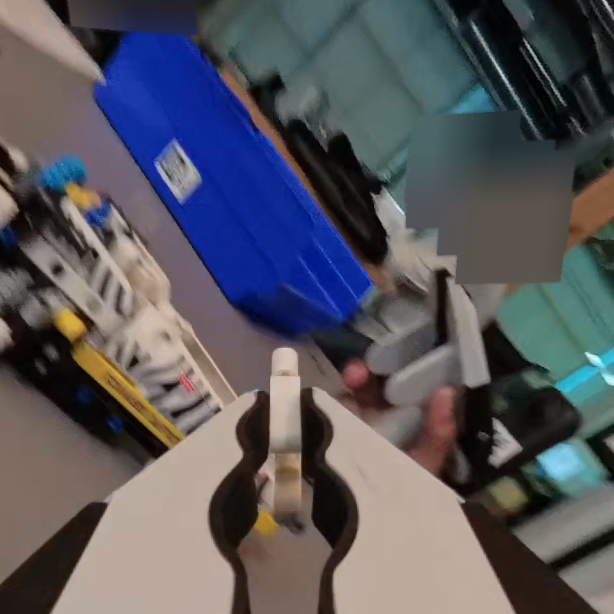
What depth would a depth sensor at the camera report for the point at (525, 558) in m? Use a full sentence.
In this image, the depth of the point at (525, 558) is roughly 0.078 metres.
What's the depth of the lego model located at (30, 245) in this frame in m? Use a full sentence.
From the lens, the lego model located at (30, 245) is about 0.197 metres away.
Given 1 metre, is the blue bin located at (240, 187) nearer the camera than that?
Yes.
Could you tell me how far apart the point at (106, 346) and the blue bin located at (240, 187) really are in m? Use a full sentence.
The Euclidean distance from the point at (106, 346) to the blue bin located at (240, 187) measures 0.344 metres.
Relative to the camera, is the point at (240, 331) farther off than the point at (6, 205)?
Yes.
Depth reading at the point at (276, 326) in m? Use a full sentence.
Seen from the camera, the point at (276, 326) lies at a depth of 0.598 metres.
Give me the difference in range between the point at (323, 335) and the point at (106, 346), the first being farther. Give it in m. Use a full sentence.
The range offset of the point at (323, 335) beyond the point at (106, 346) is 1.519 metres.
